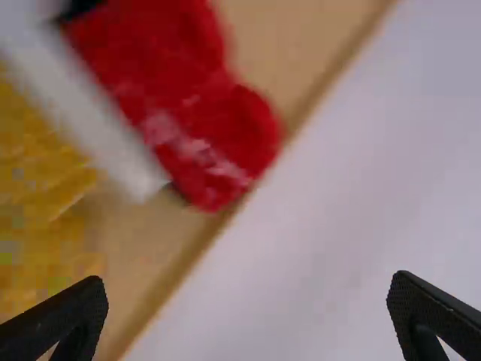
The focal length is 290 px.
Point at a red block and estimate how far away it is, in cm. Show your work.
Position in the image: (204, 128)
Edge pixels: (133, 124), (225, 57)
Span in pixels = √((225 − 133)² + (124 − 57)²) = 114 px
Real span ≈ 5.0 cm
Depth = focal length × real span ÷ span in pixels = 290 × 5.0 ÷ 114 = 12.7 cm
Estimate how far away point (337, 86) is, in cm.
19.4
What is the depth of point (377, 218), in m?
0.23
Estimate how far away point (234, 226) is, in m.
0.18
